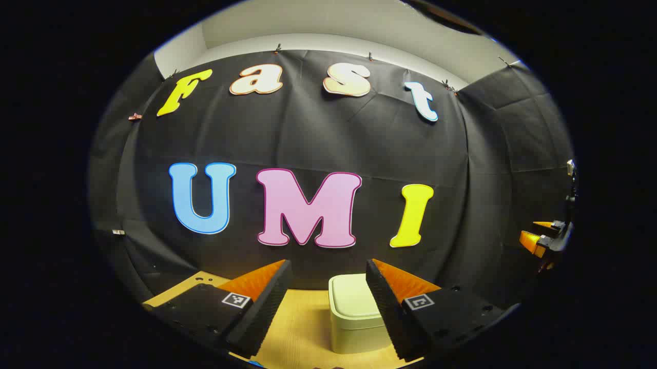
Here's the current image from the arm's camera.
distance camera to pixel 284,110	535mm.
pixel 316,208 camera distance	546mm.
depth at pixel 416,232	592mm.
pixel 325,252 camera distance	568mm.
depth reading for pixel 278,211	536mm.
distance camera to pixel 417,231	593mm.
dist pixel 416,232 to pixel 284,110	754mm.
